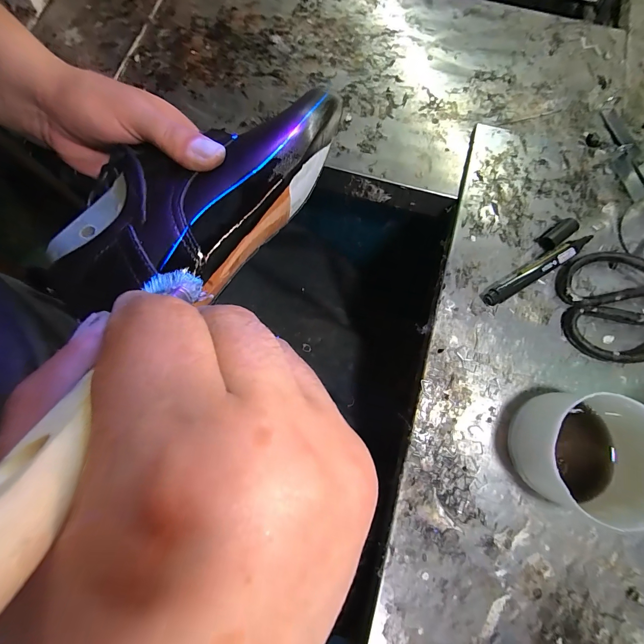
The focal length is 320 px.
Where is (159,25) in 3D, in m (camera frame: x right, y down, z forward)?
(-0.207, -0.378, 0.405)

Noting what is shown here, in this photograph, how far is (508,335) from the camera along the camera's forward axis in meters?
0.31

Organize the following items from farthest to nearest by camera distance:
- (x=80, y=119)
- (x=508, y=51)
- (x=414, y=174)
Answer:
(x=508, y=51), (x=414, y=174), (x=80, y=119)

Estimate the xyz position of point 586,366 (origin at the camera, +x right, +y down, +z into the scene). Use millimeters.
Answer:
(250, 42, 300)

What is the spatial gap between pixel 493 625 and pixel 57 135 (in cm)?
48.7

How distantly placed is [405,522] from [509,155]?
1.274 feet

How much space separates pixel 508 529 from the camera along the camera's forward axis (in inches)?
10.74

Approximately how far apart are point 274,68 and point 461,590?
0.57m

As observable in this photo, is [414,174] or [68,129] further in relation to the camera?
[414,174]

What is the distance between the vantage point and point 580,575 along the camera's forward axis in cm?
26.6

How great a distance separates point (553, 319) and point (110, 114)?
39.3 centimetres

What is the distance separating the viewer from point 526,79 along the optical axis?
1.257 ft

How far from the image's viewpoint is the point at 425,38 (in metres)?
0.40

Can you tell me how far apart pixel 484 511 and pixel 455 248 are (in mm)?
247

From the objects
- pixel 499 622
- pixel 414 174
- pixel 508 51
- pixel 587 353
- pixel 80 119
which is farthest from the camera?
pixel 508 51

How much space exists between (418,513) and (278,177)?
0.29 metres

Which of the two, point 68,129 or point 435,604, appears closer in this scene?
point 68,129

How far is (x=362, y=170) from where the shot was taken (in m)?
0.35

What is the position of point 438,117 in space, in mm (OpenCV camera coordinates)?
(135, -237, 369)

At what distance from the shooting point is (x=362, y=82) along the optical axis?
0.38 meters

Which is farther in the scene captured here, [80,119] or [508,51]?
[508,51]

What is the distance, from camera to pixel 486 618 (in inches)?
10.23

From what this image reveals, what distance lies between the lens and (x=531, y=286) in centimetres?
31.5
